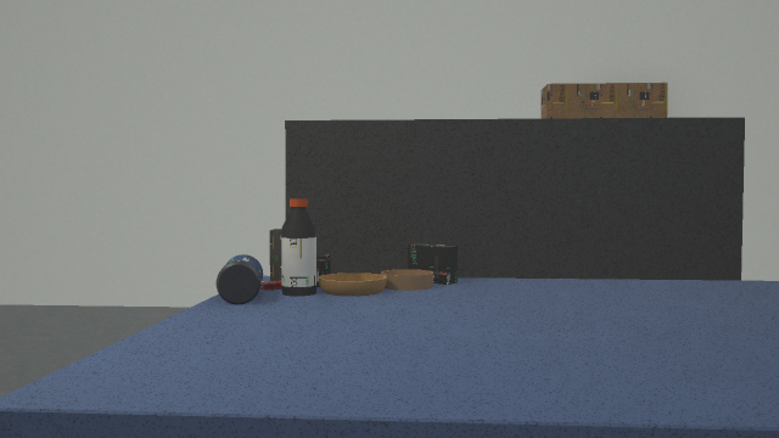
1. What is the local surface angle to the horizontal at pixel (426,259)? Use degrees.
90
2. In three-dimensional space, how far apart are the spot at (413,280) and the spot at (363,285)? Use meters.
0.109
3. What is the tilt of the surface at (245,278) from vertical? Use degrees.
0
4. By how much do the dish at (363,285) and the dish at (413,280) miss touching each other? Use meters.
0.007
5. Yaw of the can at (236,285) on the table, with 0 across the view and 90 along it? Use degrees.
81
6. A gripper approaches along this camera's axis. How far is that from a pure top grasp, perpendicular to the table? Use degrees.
88
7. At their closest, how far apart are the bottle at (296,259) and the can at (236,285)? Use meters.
0.031
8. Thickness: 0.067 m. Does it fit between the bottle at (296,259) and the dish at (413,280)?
yes
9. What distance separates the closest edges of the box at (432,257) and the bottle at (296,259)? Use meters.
0.223
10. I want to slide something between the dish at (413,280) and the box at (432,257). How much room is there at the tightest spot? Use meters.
0.019
